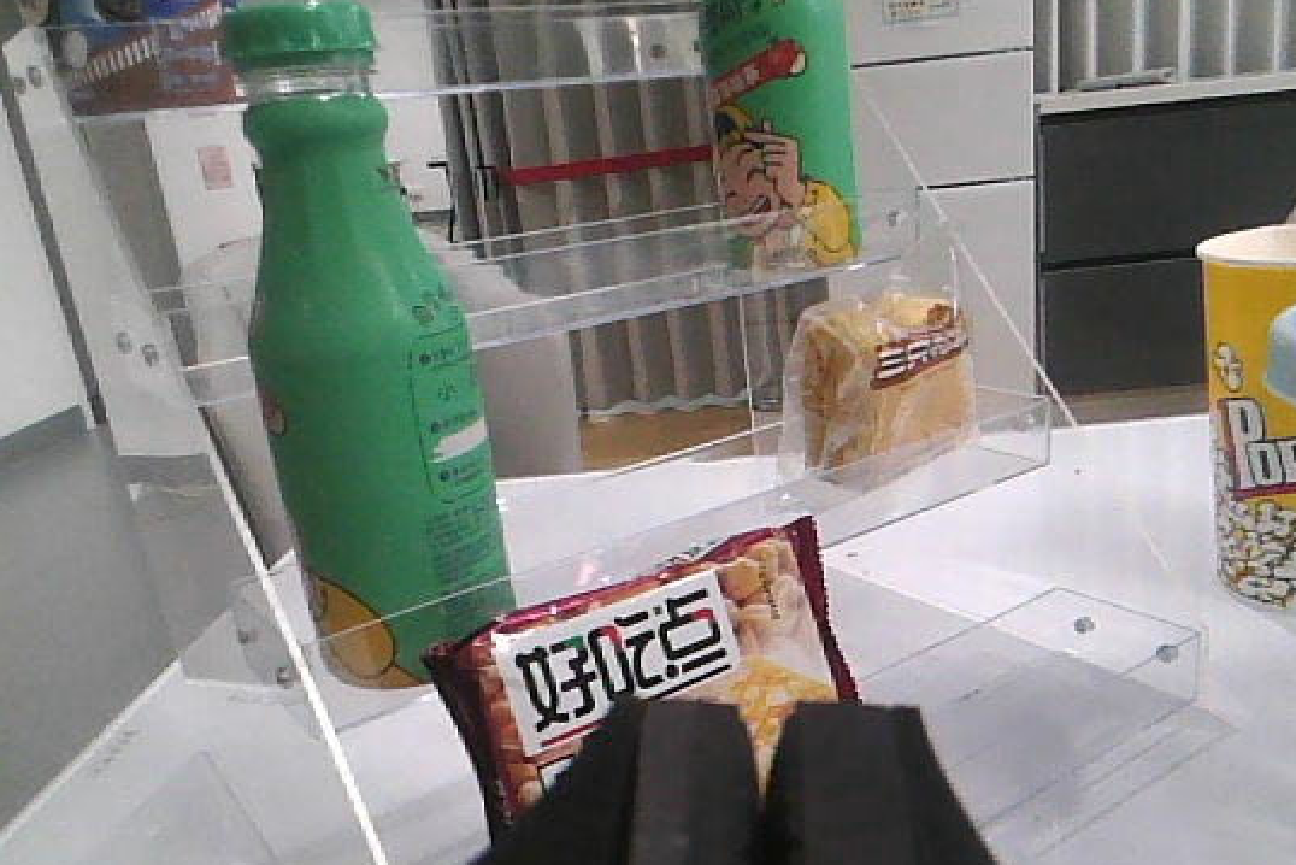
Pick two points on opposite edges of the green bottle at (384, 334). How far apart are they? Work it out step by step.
Physical size ~ 6.4 cm
Edge pixels: (251, 363), (465, 317)
Size in the image = sqrt((465 - 251)**2 + (363 - 317)**2) = 219 px
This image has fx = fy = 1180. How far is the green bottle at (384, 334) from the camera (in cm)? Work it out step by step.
Distance = focal length * physical size / size in the image = 1180 * 6.4 / 219 = 34.5 cm
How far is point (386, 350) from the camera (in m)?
0.35
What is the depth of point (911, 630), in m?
0.62
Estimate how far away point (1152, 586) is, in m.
0.64
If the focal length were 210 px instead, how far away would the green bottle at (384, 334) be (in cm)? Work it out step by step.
Distance = focal length * physical size / size in the image = 210 * 6.4 / 219 = 6.1 cm
